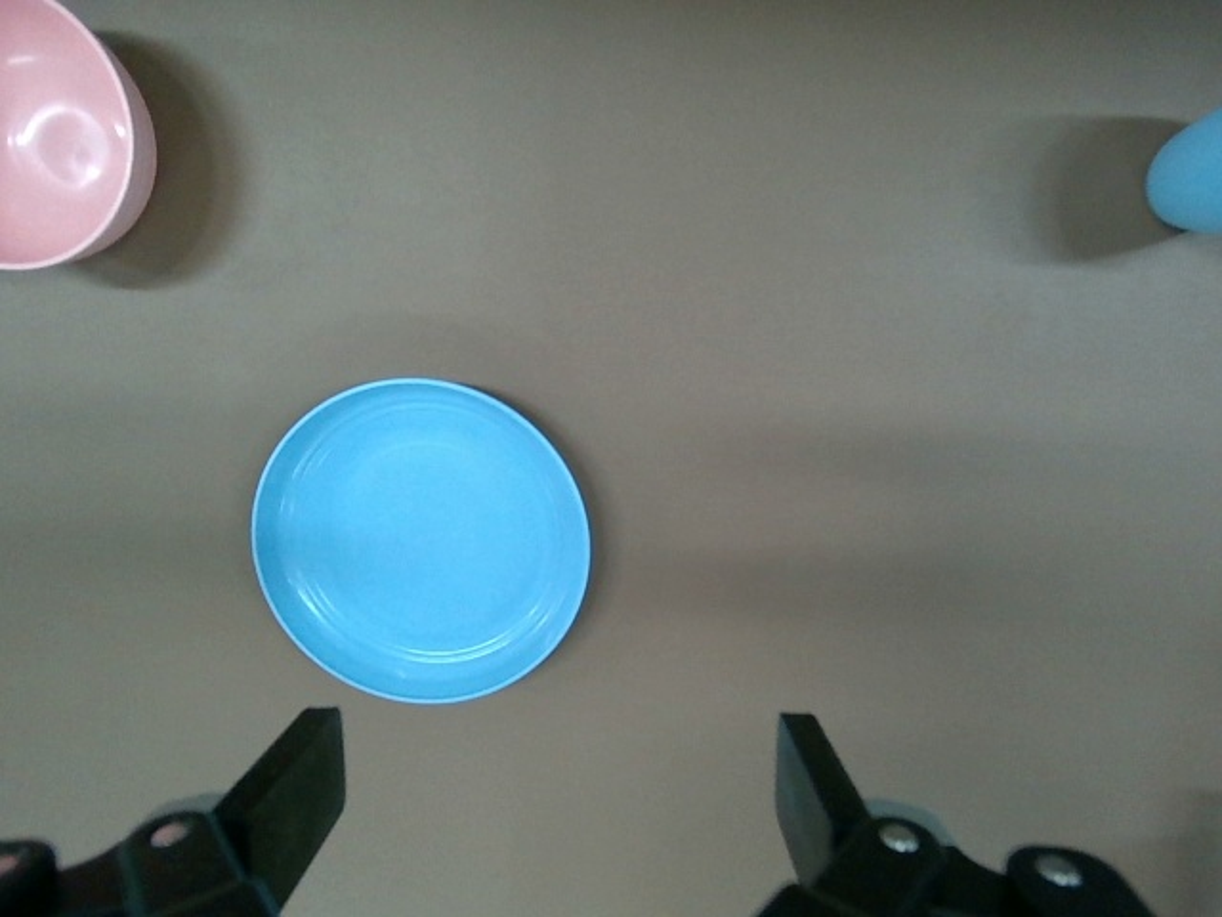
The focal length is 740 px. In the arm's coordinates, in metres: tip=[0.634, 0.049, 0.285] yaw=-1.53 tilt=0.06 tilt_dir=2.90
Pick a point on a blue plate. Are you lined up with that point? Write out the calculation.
Blue plate: pixel (421, 539)
Going straight down, the gripper lands at: (600, 480)
Gap right in the image ≈ -0.109 m
Gap up in the image ≈ -0.036 m
Image right, in the arm's axes = (cos(yaw), sin(yaw)) = (cos(-1.53), sin(-1.53)) = (0.041, -0.999)
Image up, in the arm's axes = (-sin(yaw), cos(yaw)) = (0.999, 0.041)
Move = gap right × image right + gap up × image up = -0.109 × (0.041, -0.999) + (-0.036) × (0.999, 0.041) = (-0.040, 0.107) m
Target = tip + move = (0.634, 0.049) + (-0.040, 0.107) = (0.594, 0.156) m
Length of the move = √((-0.040)² + 0.107²) = 0.114 m
Lined up (within 0.02 m)? 0.114 ≥ 0.02, so no
